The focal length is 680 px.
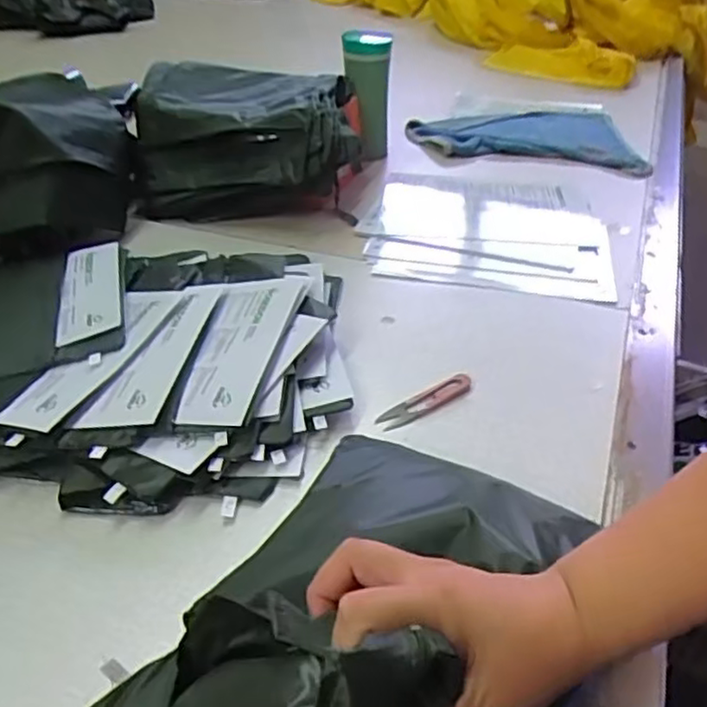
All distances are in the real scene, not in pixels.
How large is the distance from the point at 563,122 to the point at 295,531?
3.812 ft

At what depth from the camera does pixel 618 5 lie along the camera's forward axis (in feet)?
6.42

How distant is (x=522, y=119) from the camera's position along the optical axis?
1331mm

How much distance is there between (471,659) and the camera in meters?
0.29

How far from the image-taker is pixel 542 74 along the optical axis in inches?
66.67

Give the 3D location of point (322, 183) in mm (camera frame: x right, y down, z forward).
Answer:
(-41, -226, 909)

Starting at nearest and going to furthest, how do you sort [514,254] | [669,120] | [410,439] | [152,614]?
[152,614] → [410,439] → [514,254] → [669,120]

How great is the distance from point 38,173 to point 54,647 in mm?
534

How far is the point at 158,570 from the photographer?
498 millimetres

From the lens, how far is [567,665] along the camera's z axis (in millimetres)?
302

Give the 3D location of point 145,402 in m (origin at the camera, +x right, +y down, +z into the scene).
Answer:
(-0.174, 0.041, 0.573)

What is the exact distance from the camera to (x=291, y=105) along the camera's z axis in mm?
900

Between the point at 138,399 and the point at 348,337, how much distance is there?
0.24 m

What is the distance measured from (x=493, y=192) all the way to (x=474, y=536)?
77.8 cm

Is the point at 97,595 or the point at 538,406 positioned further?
the point at 538,406

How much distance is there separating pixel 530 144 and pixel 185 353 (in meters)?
0.88

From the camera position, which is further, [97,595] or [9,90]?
[9,90]

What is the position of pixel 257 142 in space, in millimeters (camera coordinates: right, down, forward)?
(-124, -275, 888)

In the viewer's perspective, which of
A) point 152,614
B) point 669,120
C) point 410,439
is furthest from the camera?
point 669,120

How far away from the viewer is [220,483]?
55.0 cm

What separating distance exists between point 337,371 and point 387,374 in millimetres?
55

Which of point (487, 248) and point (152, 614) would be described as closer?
point (152, 614)

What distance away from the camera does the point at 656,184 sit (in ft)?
3.65
